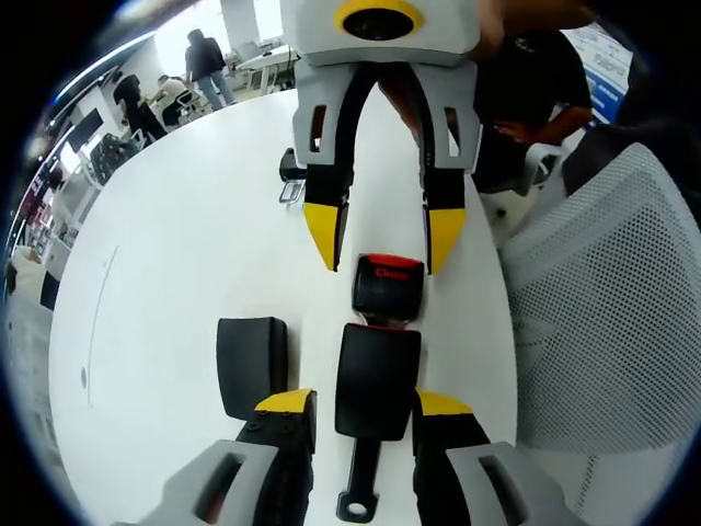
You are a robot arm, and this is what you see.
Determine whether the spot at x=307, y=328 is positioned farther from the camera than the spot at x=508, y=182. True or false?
false
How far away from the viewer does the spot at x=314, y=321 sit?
174 mm
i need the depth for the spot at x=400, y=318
156 mm
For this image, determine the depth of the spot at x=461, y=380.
151 mm
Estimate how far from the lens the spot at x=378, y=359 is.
132 mm
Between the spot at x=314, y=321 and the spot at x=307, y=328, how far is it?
8 mm
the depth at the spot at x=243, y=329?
141 mm
